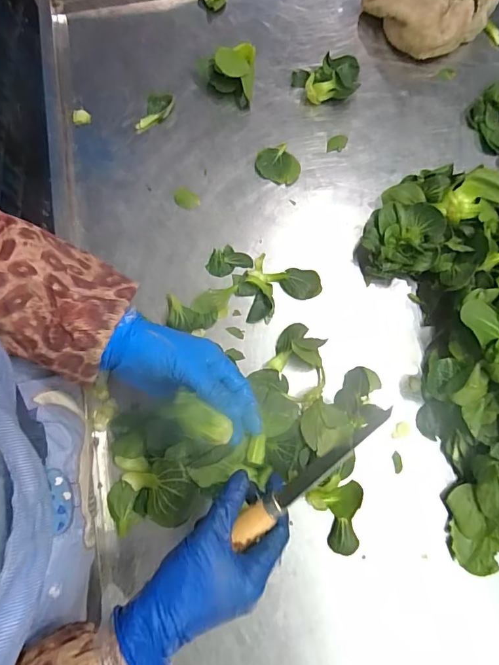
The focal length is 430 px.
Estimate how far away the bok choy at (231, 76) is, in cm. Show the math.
Edge pixels: (242, 42), (242, 110)
Real span ~ 8.9 cm
Apparent span = 110 - 42 = 68 px
Distance from the camera = focal length * real span / apparent span = 430 * 8.9 / 68 = 56.3 cm
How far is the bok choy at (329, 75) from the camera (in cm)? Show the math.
Edge pixels: (291, 79), (359, 79)
Real span ~ 9.0 cm
Apparent span = 359 - 291 = 68 px
Distance from the camera = focal length * real span / apparent span = 430 * 9.0 / 68 = 56.9 cm
